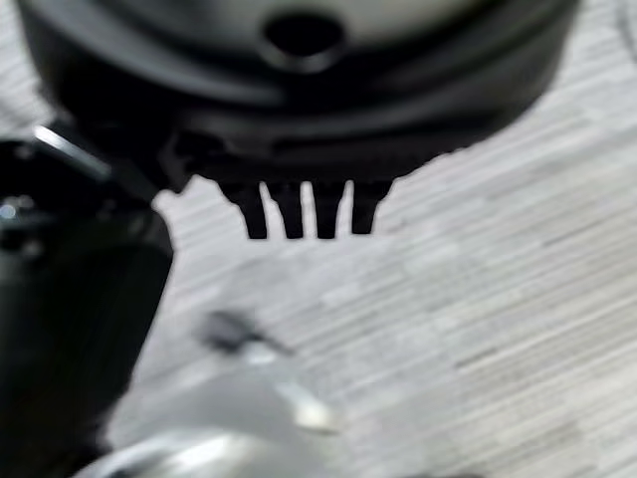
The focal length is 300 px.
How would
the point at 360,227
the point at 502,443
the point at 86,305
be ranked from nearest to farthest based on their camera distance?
the point at 86,305
the point at 360,227
the point at 502,443

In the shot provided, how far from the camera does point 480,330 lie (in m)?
0.546

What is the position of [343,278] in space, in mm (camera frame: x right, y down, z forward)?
(54, 59, 597)

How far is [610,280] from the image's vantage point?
1.791 ft

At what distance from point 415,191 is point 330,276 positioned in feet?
0.805

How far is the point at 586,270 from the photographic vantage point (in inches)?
21.73

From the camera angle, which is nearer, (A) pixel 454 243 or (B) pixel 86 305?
(B) pixel 86 305

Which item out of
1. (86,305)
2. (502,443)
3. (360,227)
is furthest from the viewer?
(502,443)

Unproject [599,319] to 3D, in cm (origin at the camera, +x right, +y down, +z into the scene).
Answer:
(50.9, 12.6, 53.6)

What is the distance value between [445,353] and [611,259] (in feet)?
1.167

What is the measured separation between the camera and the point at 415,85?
0.051m

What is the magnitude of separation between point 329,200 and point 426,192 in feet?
1.849

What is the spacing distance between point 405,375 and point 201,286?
0.443 meters

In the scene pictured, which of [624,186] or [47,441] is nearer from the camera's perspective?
[47,441]

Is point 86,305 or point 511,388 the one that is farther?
point 511,388

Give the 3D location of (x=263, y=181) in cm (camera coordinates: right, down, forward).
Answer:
(-1.4, -1.7, 7.8)

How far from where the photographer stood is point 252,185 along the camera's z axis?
9.3 cm

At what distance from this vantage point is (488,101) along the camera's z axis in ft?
0.194

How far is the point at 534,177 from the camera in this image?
59.4cm

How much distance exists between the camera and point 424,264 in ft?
1.907

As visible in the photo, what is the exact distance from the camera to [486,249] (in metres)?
0.575

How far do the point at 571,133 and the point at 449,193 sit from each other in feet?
0.906

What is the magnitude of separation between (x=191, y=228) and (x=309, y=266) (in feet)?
0.920
